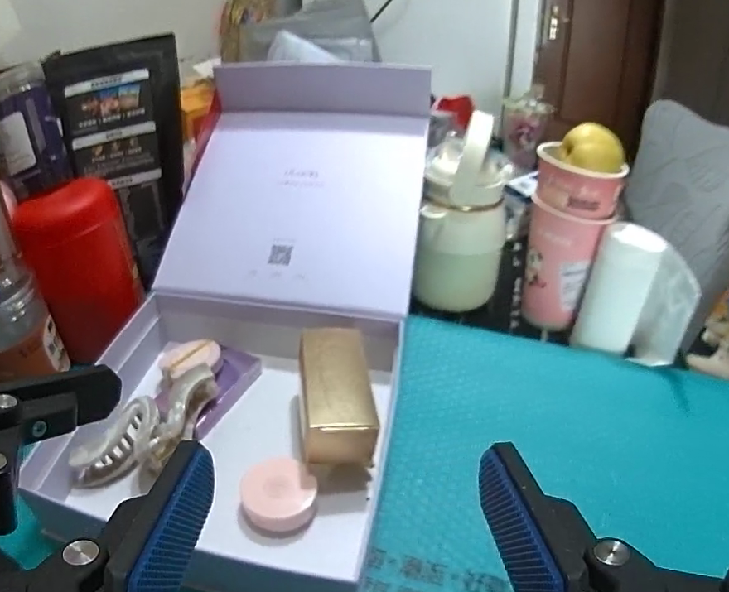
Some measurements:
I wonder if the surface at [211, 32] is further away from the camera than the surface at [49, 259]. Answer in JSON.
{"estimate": true}

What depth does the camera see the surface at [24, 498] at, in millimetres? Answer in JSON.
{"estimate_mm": 252}

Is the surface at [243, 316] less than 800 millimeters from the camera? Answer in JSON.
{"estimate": true}

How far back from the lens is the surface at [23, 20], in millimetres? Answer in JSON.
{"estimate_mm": 438}

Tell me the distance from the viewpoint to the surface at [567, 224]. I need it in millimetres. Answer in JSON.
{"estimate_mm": 426}

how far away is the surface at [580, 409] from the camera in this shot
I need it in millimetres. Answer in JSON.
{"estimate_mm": 390}

